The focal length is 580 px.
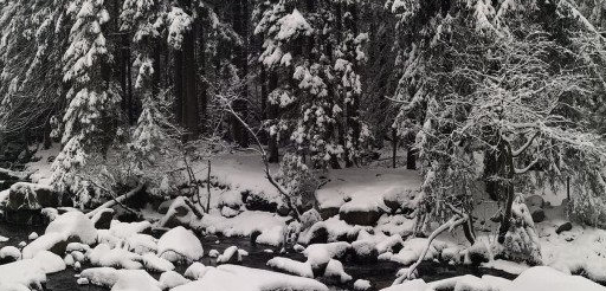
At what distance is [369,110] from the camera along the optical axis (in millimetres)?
22611

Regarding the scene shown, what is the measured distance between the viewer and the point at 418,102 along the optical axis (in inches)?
619

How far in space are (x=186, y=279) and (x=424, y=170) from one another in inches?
264

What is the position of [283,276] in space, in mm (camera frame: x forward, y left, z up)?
(11986, 413, -2673)

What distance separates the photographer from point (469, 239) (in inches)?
608

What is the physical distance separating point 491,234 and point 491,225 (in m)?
0.59

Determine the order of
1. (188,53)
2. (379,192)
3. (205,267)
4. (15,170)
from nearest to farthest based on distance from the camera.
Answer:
1. (205,267)
2. (379,192)
3. (188,53)
4. (15,170)

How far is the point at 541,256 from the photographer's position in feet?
47.5

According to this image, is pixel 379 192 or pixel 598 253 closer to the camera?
pixel 598 253

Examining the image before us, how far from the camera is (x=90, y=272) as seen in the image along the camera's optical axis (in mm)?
12847

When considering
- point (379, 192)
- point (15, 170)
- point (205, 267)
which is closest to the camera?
point (205, 267)

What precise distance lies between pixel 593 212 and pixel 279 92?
976 centimetres

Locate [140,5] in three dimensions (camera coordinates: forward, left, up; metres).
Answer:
(20.07, 5.77, 4.97)

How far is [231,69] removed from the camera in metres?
23.0

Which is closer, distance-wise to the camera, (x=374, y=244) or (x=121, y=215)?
(x=374, y=244)

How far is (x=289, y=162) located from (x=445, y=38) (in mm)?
6293

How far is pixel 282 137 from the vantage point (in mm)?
19933

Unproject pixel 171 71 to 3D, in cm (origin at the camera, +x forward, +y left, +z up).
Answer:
(2795, 648, 363)

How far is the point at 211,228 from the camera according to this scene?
18829 mm

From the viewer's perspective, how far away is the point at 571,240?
595 inches

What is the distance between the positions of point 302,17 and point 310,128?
11.8 feet

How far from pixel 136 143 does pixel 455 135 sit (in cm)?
1087

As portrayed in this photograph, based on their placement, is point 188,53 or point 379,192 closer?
point 379,192
